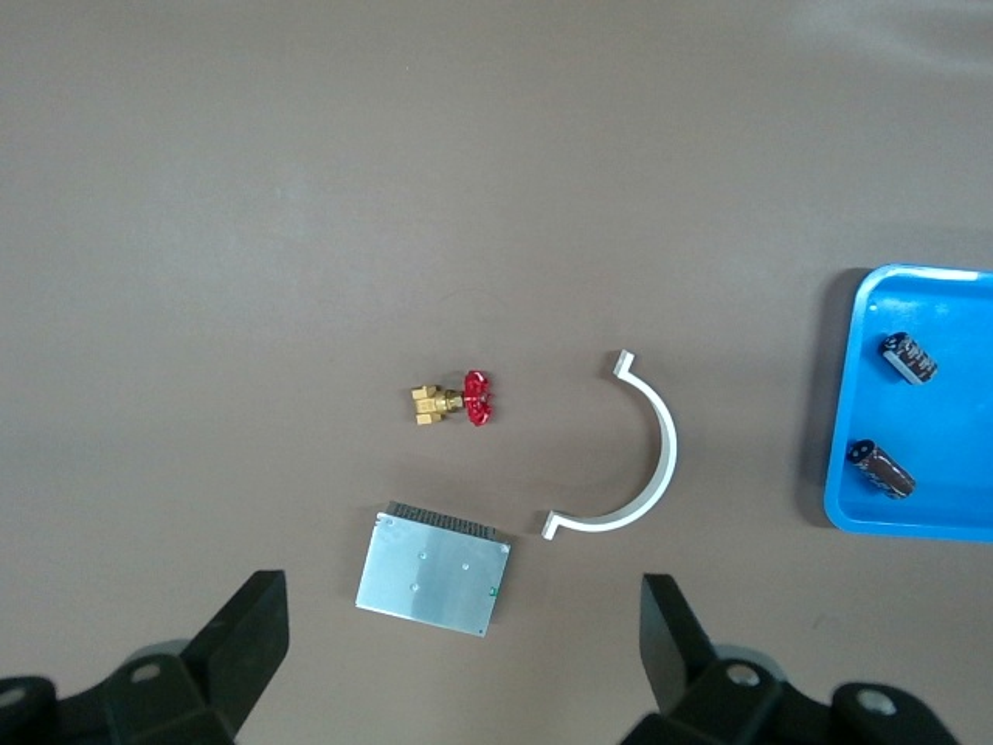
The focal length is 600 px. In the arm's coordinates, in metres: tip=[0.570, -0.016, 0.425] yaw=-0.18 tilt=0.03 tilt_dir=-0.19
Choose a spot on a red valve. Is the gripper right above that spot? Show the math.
Red valve: at (477, 387)
Spot straight below the gripper: (477, 410)
Gap right in the picture ≈ -0.001 m
Gap up in the picture ≈ 0.020 m
Picture right, in the arm's axes = (cos(yaw), sin(yaw)) = (cos(-0.18), sin(-0.18)) = (0.984, -0.179)
Picture up, in the arm's axes = (-sin(yaw), cos(yaw)) = (0.179, 0.984)
Move = gap right × picture right + gap up × picture up = -0.001 × (0.984, -0.179) + 0.020 × (0.179, 0.984) = (0.003, 0.020) m
New position = tip + move = (0.570, -0.016) + (0.003, 0.020) = (0.573, 0.004) m
Length of the move = √(0.003² + 0.020²) = 0.02022 m
Lined up (within 0.02 m)? 0.02022 ≥ 0.02, so no
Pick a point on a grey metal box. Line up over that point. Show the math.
Grey metal box: at (436, 565)
Spot straight below the gripper: (477, 410)
Gap right in the picture ≈ -0.042 m
Gap up in the picture ≈ -0.150 m
Picture right, in the arm's axes = (cos(yaw), sin(yaw)) = (cos(-0.18), sin(-0.18)) = (0.984, -0.179)
Picture up, in the arm's axes = (-sin(yaw), cos(yaw)) = (0.179, 0.984)
Move = gap right × picture right + gap up × picture up = -0.042 × (0.984, -0.179) + (-0.150) × (0.179, 0.984) = (-0.068, -0.140) m
New position = tip + move = (0.570, -0.016) + (-0.068, -0.140) = (0.502, -0.156) m
Length of the move = √((-0.068)² + (-0.140)²) = 0.156 m
Lined up before the move (within 0.02 m)? 0.156 ≥ 0.02, so no
